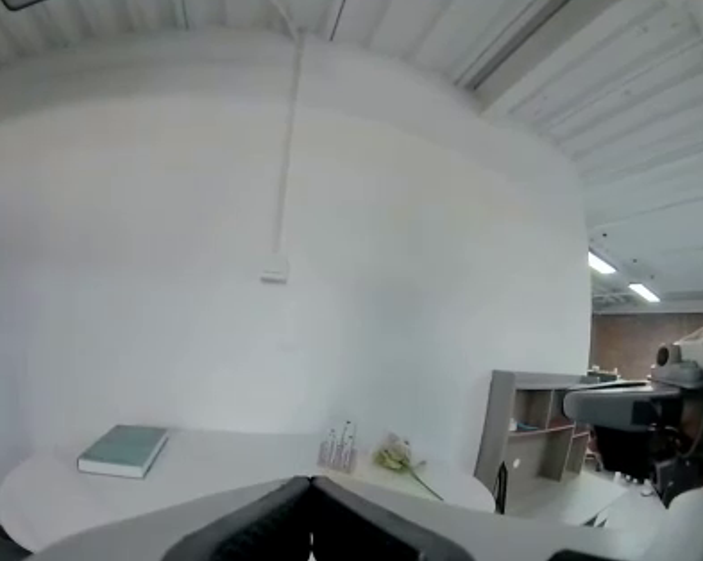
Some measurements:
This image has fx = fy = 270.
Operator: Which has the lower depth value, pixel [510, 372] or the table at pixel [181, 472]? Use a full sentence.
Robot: Looking at pixel [510, 372] and the table at pixel [181, 472], what sits nearer the lens is the table at pixel [181, 472].
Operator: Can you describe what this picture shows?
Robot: A green-covered book, a small clear rack of tubes and a flower lie on a white table against a white wall, with black gripper fingers at the bottom and shelving and robotic equipment to the right.
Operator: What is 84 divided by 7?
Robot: 84 divided by 7 is 12.
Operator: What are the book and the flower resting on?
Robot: A white table
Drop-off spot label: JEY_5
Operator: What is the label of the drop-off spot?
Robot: The drop-off spot is labelled JEY_5.
